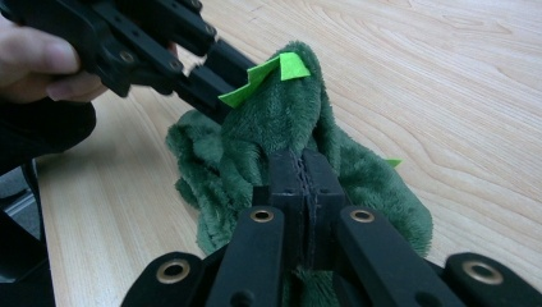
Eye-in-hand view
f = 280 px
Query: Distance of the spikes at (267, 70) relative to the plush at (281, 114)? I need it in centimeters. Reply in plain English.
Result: Going straight from the plush at (281, 114) to the spikes at (267, 70) covers 2.5 cm.
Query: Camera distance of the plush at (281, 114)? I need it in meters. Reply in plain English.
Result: The plush at (281, 114) lies at roughly 0.118 m from the camera.
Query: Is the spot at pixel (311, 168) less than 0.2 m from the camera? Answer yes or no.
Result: yes
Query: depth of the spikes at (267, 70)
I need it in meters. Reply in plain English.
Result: Seen from the camera, the spikes at (267, 70) lies at a depth of 0.129 m.
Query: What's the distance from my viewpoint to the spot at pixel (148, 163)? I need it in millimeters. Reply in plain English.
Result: The spot at pixel (148, 163) appears at a camera distance of 244 mm.
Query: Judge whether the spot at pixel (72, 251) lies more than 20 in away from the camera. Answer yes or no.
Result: no
